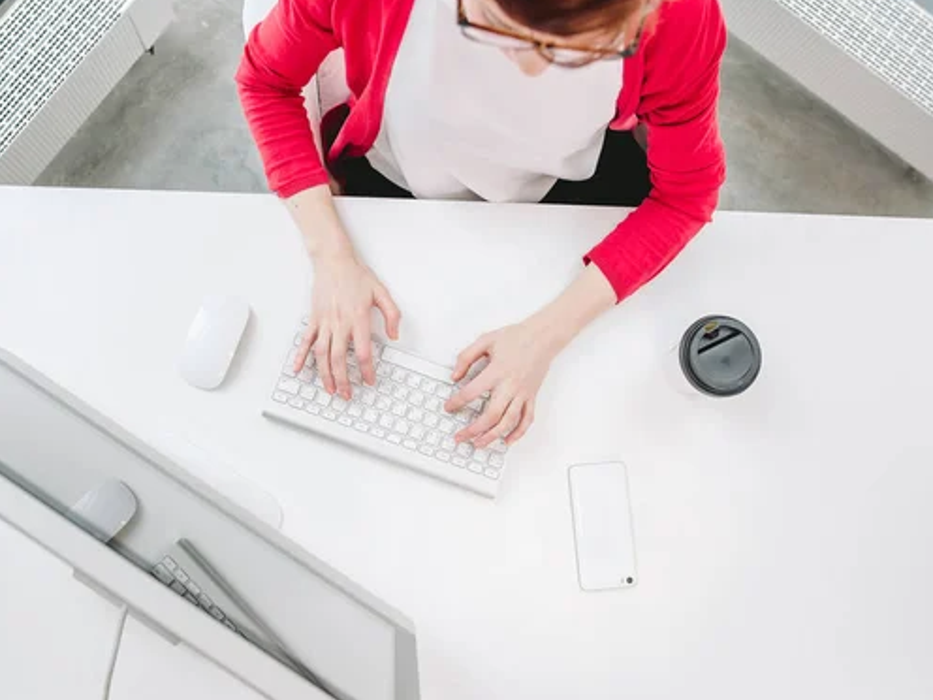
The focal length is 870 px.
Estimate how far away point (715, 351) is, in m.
0.918
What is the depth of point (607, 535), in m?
0.927
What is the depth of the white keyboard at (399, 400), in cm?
94.4
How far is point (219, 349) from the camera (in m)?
0.951
